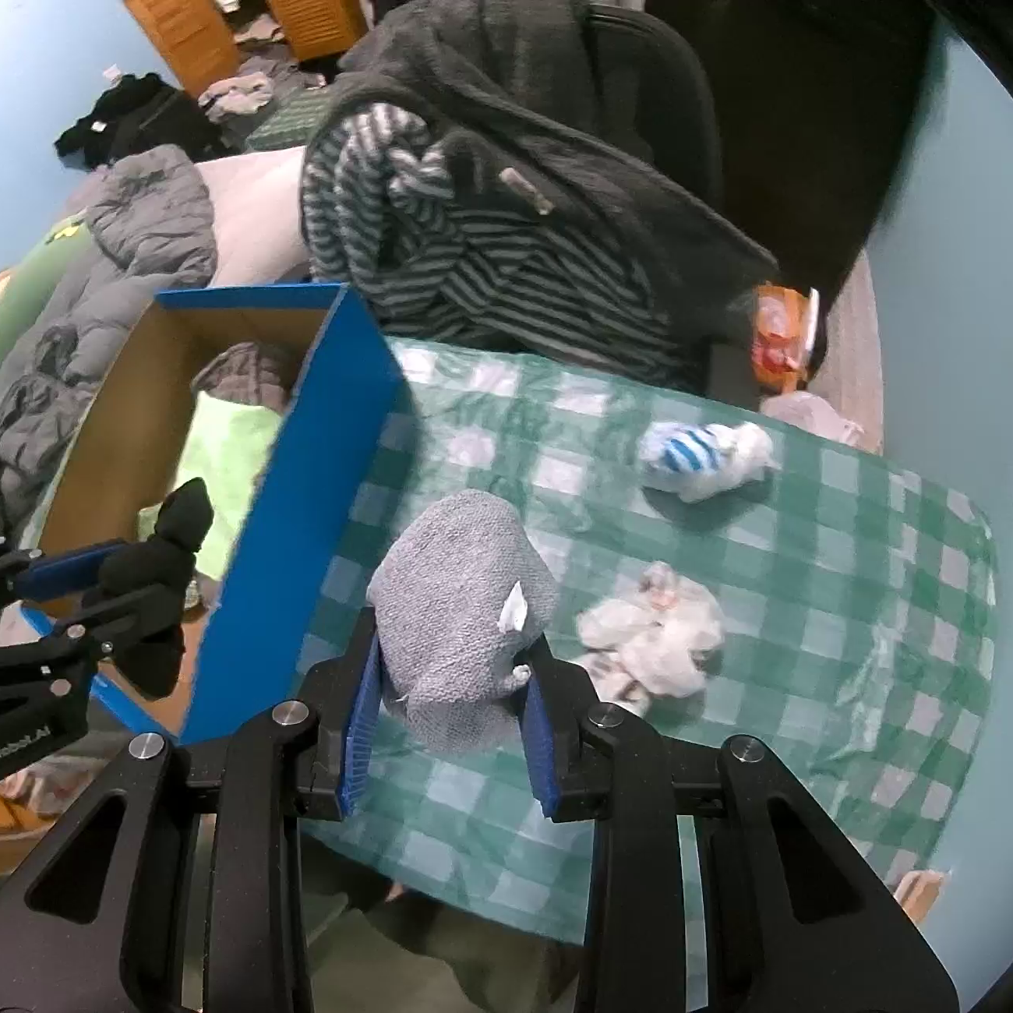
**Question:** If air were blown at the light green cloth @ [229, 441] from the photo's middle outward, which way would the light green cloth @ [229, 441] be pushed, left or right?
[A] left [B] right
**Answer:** A

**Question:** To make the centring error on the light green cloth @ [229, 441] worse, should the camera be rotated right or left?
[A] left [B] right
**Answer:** B

